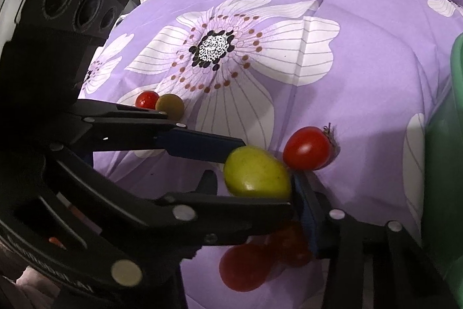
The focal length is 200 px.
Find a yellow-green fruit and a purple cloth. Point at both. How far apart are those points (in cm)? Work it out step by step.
Yellow-green fruit: pixel (252, 171), depth ≈ 10.0 cm
Purple cloth: pixel (268, 50), depth ≈ 17.0 cm
Offset across the image ≈ 9.1 cm
Depth offset = 17.0 - 10.0 = 7.0 cm
Straight-line distance = √(offset across the image² + depth offset²) = √(9.1² + 7.0²) = 11.5 cm
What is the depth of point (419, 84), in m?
0.105
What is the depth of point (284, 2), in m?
0.225
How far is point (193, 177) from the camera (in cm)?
14.1
